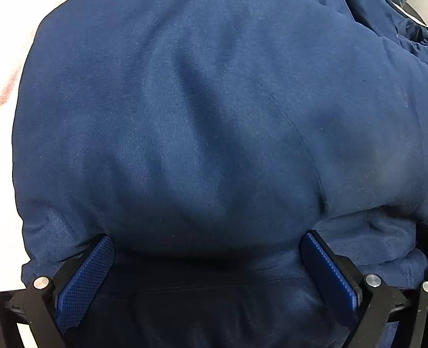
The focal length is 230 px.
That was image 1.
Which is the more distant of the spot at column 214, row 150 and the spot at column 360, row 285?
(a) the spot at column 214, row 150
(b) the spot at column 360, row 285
(a) the spot at column 214, row 150
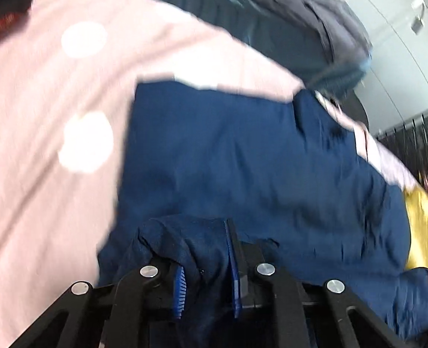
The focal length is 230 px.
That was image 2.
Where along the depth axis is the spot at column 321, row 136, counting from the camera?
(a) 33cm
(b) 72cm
(a) 33cm
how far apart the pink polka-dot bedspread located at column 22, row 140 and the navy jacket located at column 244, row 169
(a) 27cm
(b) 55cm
(a) 27cm
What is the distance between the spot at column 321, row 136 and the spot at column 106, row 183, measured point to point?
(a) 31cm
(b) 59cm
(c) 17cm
(a) 31cm
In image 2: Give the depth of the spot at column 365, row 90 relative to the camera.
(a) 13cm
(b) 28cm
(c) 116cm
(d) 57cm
(c) 116cm
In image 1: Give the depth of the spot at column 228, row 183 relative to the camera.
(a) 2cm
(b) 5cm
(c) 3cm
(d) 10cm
(d) 10cm
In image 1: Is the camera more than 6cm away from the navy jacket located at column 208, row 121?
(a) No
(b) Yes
(b) Yes
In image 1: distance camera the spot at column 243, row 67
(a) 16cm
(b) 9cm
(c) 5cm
(b) 9cm
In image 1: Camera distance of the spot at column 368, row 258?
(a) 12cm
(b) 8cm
(a) 12cm
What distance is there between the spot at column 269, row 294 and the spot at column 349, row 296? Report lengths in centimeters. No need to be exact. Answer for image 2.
3cm
